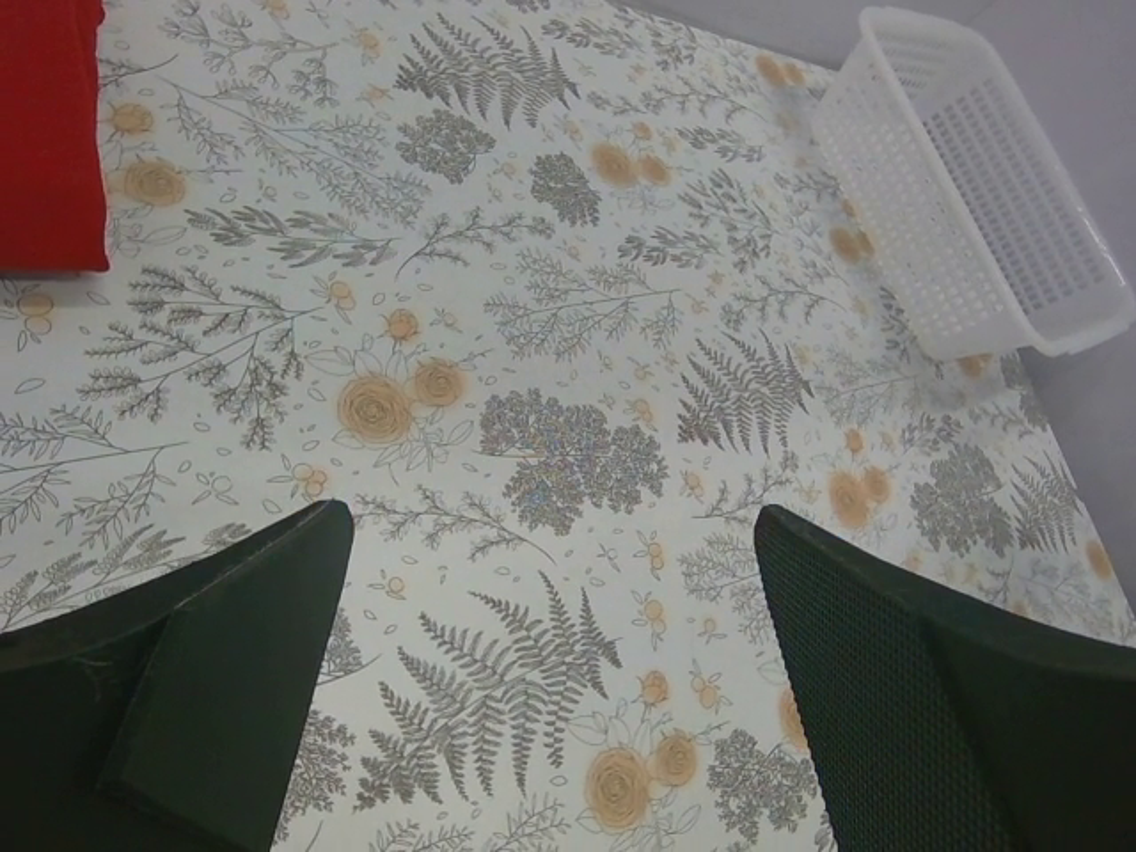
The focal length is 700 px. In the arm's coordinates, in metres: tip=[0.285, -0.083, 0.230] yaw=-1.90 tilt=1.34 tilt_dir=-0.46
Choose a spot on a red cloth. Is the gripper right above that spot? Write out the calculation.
Red cloth: pixel (54, 199)
Going straight down, the gripper lands at: (322, 639)
Offset right in the picture ≈ -0.144 m
Offset up in the picture ≈ 0.160 m
Picture right, in the arm's axes = (cos(yaw), sin(yaw)) = (cos(-1.90), sin(-1.90)) = (-0.323, -0.946)
Picture up, in the arm's axes = (-sin(yaw), cos(yaw)) = (0.946, -0.323)
Move = offset right × picture right + offset up × picture up = -0.144 × (-0.323, -0.946) + 0.160 × (0.946, -0.323) = (0.198, 0.085) m
Target = tip + move = (0.285, -0.083) + (0.198, 0.085) = (0.483, 0.002) m
Length of the move = √(0.198² + 0.085²) = 0.215 m
Lined up (within 0.02 m)? 0.215 ≥ 0.02, so no
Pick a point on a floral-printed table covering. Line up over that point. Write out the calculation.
Floral-printed table covering: pixel (510, 276)
Going straight down, the gripper lands at: (322, 639)
Offset right in the picture ≈ 0.083 m
Offset up in the picture ≈ 0.230 m
Picture right, in the arm's axes = (cos(yaw), sin(yaw)) = (cos(-1.90), sin(-1.90)) = (-0.323, -0.946)
Picture up, in the arm's axes = (-sin(yaw), cos(yaw)) = (0.946, -0.323)
Move = offset right × picture right + offset up × picture up = 0.083 × (-0.323, -0.946) + 0.230 × (0.946, -0.323) = (0.191, -0.153) m
Target = tip + move = (0.285, -0.083) + (0.191, -0.153) = (0.476, -0.236) m
Length of the move = √(0.191² + (-0.153)²) = 0.245 m
Lined up before moving (within 0.02 m)? 0.245 ≥ 0.02, so no
